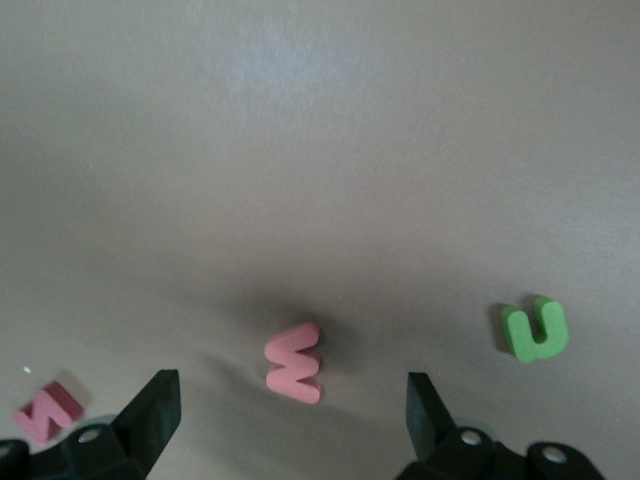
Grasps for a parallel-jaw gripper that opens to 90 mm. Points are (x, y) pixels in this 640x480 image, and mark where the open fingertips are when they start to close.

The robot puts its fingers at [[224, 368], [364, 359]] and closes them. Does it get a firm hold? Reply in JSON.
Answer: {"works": true}

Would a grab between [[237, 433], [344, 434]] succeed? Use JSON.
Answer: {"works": false, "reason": "misses"}

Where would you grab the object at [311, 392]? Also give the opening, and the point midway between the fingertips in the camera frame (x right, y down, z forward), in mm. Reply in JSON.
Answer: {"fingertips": [[242, 360], [343, 361]], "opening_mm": 46, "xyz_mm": [-14, 55, 177]}

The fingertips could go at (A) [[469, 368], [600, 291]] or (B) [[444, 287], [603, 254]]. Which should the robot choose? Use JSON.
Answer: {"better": "A", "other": "misses"}

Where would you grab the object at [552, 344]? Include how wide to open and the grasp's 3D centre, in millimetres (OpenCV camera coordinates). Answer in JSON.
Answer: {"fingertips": [[479, 342], [585, 311]], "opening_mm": 47, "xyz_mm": [92, 38, 169]}

